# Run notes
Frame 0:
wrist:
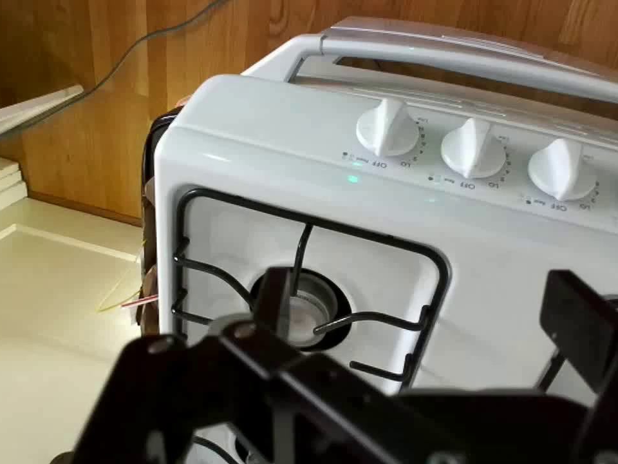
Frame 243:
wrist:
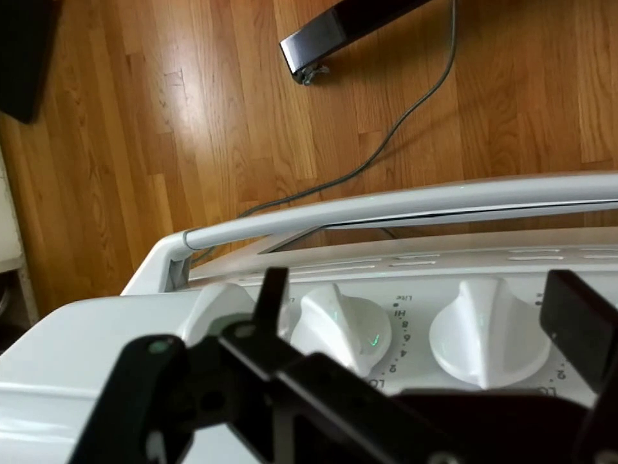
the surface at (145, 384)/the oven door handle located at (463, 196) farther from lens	The oven door handle located at (463, 196)
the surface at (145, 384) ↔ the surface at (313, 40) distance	1.0 meters
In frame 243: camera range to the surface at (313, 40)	1.0 meters
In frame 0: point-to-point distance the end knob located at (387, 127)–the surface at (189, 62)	1.1 meters
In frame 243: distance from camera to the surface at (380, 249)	0.4 meters
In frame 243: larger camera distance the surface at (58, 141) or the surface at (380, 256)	The surface at (58, 141)
